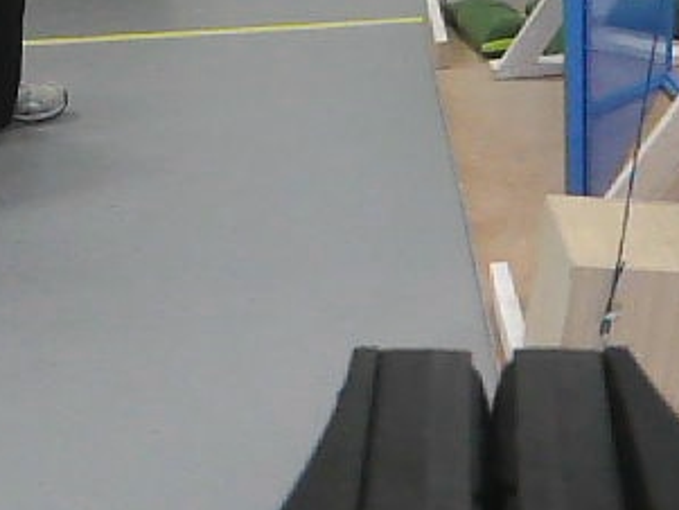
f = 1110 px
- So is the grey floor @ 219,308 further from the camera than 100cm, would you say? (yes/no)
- yes
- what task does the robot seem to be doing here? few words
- Unclear, the gripper isn't holding anything visible
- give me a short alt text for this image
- Gripper view of a grey floor beside a pale wooden box and a blue-framed panel.
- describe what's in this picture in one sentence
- A dark two-fingered gripper points out over a grey floor with a yellow line across it, with a light wooden box and a blue-framed panel on the right and someone's shoe at the left edge.
